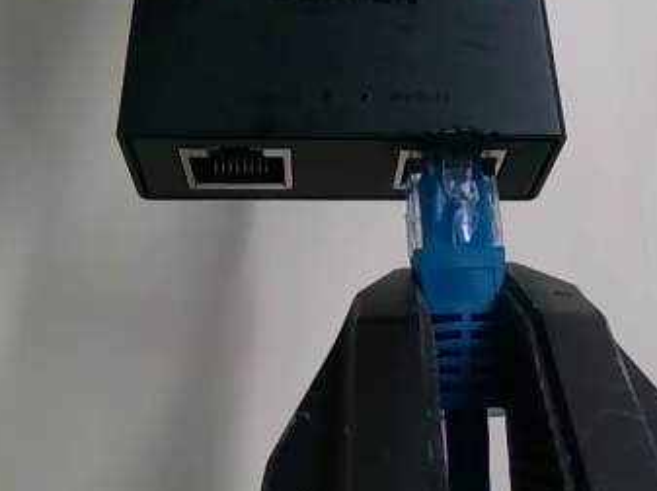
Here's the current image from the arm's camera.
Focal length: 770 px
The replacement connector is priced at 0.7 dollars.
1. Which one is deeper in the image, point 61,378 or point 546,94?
Point 61,378
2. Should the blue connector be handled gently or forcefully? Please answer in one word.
Gently
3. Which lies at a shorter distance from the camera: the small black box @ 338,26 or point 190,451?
The small black box @ 338,26
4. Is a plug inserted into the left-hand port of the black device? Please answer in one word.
No
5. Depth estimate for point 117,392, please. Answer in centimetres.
About 17.5 cm
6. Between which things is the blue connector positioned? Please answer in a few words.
Between the black gripper fingers
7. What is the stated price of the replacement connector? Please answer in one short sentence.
The replacement connector is priced at 0.7 dollars.
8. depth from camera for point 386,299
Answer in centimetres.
About 9.1 cm
